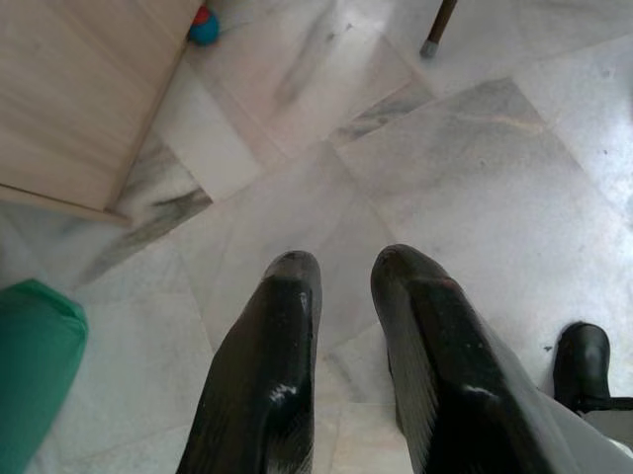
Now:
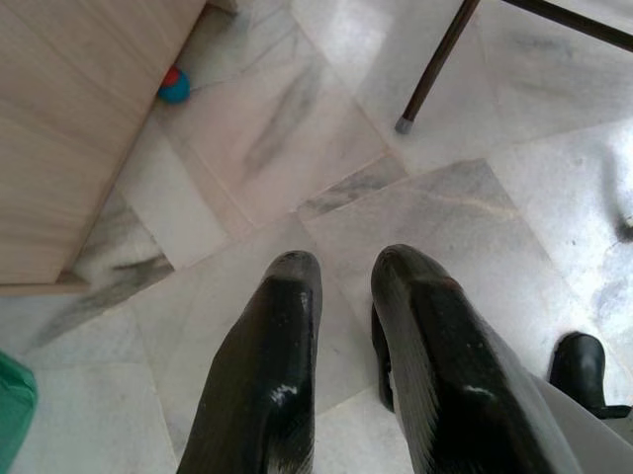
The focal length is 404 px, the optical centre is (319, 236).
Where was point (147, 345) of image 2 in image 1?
[190, 275]
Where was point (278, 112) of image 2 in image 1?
[305, 47]
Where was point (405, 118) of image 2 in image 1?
[429, 40]
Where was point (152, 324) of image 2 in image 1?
[194, 255]
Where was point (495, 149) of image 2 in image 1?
[520, 67]
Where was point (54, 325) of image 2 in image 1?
[100, 261]
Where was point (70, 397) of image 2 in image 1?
[119, 328]
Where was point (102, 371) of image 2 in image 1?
[147, 302]
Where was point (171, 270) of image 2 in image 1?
[209, 202]
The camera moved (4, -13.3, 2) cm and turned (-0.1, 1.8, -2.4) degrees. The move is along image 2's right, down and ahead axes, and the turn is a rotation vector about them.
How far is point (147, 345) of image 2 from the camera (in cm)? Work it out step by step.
In image 1: (190, 275)
Lens distortion: small
Corrected for the turn = (190, 275) rotated by (0.1, -1.8, 2.4) degrees = (174, 269)
Disparity in y = 269 - 345 = -76 px
Pixels from centre = 269 - 236 = 33 px
Depth = (focal length * move down - pixels from centre * move ahead) / disparity = (404 * (-13.3) - 33 * 2) / (-76) = (-5373.2 - 66) / (-76) = -5439.2 / (-76) = 71.6 cm
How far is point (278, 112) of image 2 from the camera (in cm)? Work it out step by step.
In image 1: (305, 47)
Lens distortion: small
Corrected for the turn = (305, 47) rotated by (0.1, -1.8, 2.4) degrees = (300, 45)
Disparity in y = 45 - 112 = -67 px
Pixels from centre = 45 - 236 = -191 px
Depth = (focal length * move down - pixels from centre * move ahead) / disparity = (404 * (-13.3) - (-191) * 2) / (-67) = (-5373.2 - (-382)) / (-67) = -4991.2 / (-67) = 74.5 cm
